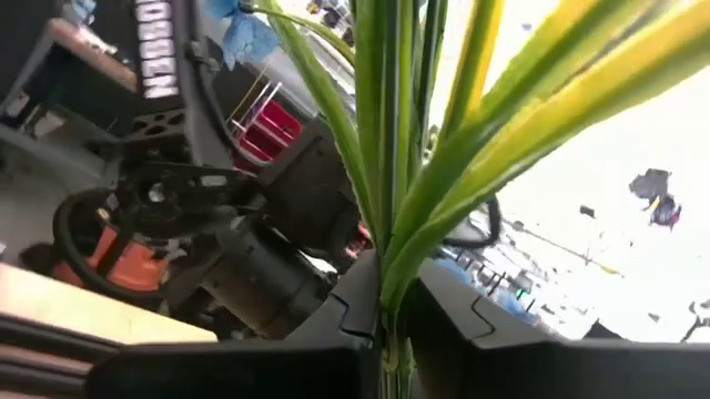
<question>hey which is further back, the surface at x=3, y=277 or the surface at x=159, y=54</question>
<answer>The surface at x=3, y=277.</answer>
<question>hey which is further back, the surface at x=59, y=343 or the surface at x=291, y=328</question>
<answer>The surface at x=59, y=343.</answer>
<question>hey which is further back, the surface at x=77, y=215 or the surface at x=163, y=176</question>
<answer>The surface at x=77, y=215.</answer>
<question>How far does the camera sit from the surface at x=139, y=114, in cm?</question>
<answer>22.5 cm.</answer>
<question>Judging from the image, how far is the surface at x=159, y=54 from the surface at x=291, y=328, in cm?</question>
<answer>19.4 cm.</answer>
